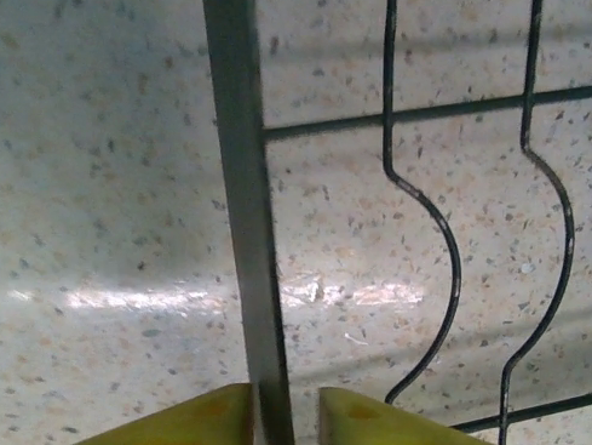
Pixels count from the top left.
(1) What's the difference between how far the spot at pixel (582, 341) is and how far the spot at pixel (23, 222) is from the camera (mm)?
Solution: 56 millimetres.
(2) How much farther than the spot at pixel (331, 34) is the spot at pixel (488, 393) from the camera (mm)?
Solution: 48 millimetres.
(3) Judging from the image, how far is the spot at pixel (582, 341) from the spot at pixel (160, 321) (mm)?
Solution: 145 millimetres.
